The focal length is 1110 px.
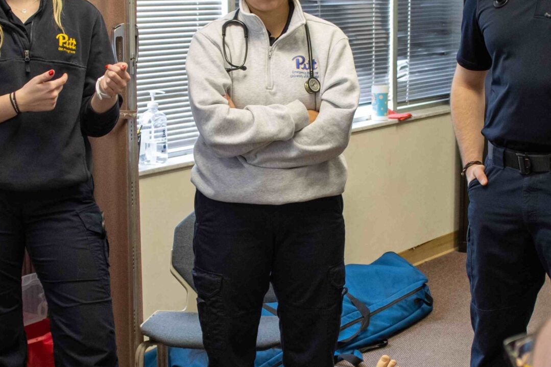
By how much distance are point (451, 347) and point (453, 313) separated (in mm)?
488

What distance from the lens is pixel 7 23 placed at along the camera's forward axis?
2903mm

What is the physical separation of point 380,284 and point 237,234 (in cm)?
211

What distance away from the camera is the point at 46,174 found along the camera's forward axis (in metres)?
2.87

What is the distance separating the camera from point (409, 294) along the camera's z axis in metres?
4.77

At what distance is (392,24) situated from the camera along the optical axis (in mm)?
5625

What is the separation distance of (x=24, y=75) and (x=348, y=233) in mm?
2542

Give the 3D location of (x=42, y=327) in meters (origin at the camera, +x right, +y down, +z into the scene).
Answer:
(-0.71, 0.44, 3.33)

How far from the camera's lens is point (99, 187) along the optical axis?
3.29 m

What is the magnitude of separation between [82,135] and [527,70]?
1183 mm

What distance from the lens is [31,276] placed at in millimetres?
3506

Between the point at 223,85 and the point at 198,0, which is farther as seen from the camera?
the point at 198,0

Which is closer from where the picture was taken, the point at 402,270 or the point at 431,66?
the point at 402,270

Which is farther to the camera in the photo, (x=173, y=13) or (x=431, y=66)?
(x=431, y=66)

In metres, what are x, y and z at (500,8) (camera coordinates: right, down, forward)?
(0.56, -0.43, 2.80)

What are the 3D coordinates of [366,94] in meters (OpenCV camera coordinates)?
(0.45, -0.44, 5.54)

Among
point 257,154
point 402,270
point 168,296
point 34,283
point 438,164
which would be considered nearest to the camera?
point 257,154

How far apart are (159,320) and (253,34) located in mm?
949

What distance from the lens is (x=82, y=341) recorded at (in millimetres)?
2945

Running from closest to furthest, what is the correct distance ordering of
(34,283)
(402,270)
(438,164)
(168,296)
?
(34,283) → (168,296) → (402,270) → (438,164)

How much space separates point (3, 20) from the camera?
290 cm

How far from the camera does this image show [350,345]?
4.35 metres

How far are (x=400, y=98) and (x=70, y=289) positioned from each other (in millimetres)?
3165
